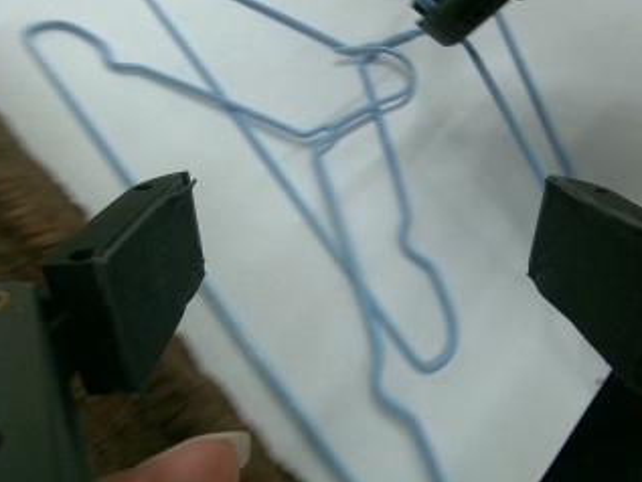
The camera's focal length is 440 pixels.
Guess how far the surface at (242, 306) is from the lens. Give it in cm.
Estimated at 23.0 cm.
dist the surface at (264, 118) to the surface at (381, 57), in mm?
Looks like 103 mm.
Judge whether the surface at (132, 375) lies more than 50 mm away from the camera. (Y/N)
Y
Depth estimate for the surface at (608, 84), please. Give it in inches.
About 12.3 in from the camera.
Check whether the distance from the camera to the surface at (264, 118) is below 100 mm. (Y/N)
N
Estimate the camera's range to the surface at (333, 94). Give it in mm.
Roughly 299 mm.
